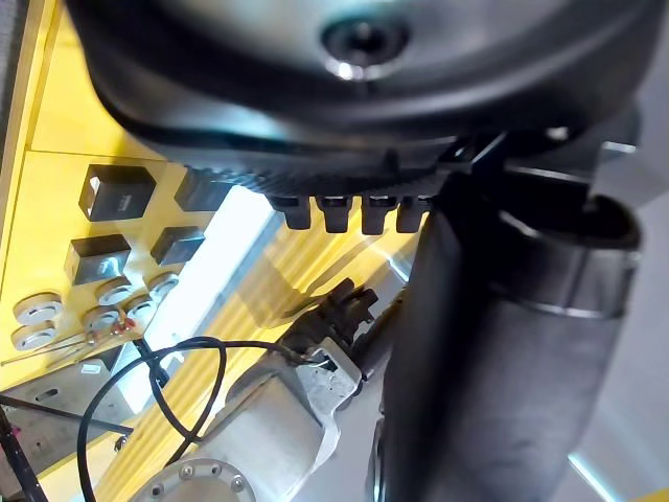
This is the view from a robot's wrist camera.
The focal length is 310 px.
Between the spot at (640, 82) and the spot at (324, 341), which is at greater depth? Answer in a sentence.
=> For the spot at (640, 82) versus the spot at (324, 341), the deeper object is the spot at (324, 341).
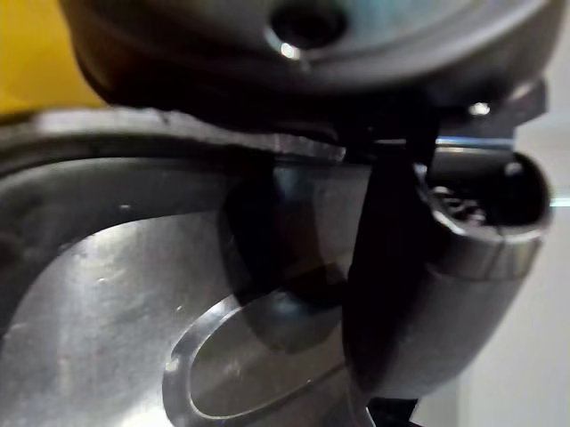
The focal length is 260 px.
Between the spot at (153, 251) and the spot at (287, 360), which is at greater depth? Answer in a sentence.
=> For the spot at (153, 251) versus the spot at (287, 360), the deeper object is the spot at (287, 360).
